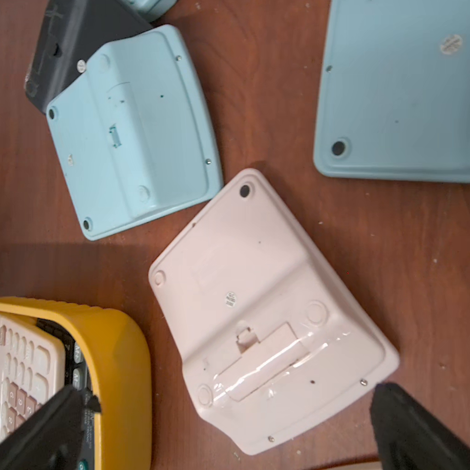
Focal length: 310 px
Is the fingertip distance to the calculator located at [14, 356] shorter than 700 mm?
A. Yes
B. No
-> A
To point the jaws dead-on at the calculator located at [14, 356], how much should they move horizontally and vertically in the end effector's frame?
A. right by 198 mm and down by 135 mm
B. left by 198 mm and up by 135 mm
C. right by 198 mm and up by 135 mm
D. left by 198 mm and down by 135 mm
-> D
